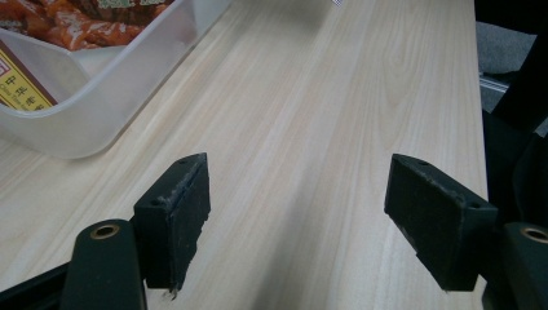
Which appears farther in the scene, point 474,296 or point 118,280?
point 474,296

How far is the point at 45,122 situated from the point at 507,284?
17.3cm

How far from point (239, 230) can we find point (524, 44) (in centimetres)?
180.8

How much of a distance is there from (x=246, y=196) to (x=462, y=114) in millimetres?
181

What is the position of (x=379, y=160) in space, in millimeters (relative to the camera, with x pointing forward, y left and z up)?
(187, -71, -4)

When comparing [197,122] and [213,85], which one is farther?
[213,85]

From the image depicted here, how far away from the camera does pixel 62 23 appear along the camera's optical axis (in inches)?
7.38

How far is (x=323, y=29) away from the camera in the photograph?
26.6cm

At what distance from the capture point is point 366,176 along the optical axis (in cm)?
17.9

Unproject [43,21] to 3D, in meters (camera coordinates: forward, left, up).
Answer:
(0.187, 0.155, 0.090)

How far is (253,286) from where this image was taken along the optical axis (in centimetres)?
13.9

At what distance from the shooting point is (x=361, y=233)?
158mm

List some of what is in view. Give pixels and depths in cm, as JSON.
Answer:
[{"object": "bin", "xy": [110, 105], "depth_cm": 15.5}]

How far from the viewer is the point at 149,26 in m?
0.163

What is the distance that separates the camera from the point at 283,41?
0.820ft

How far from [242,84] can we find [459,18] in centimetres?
25.4

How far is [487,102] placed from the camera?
1.110m

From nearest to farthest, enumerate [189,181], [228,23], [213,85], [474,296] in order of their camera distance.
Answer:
[189,181], [474,296], [213,85], [228,23]
